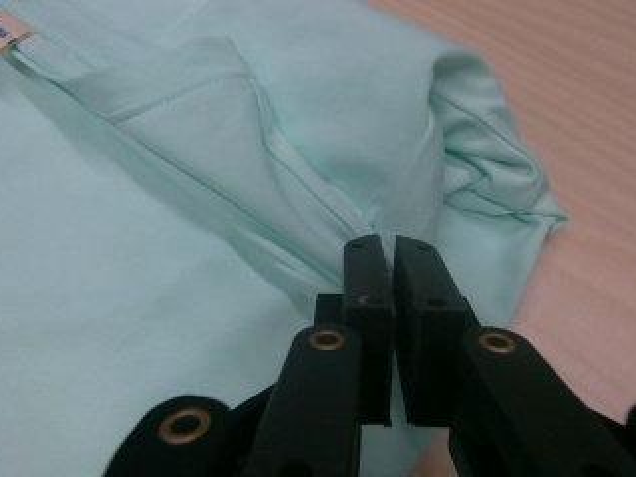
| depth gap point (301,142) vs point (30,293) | 2.6 cm. |
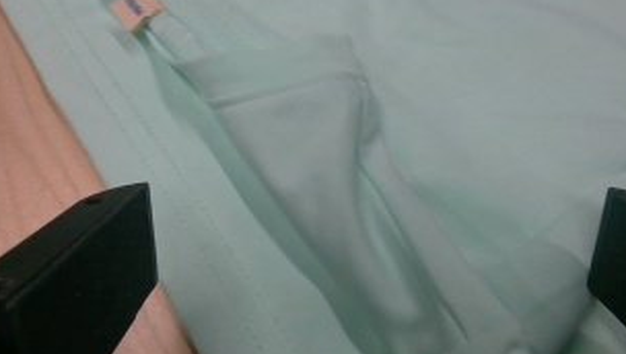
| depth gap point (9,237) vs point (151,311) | 2.6 cm. |
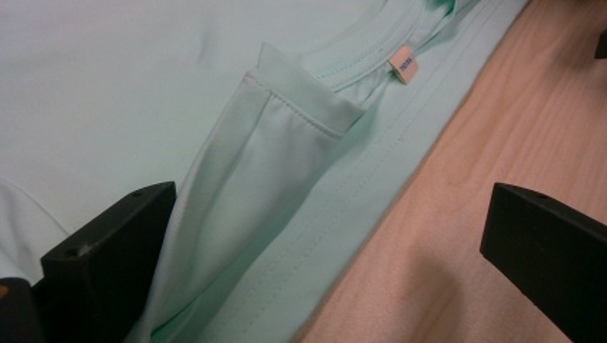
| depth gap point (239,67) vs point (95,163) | 2.9 cm. |
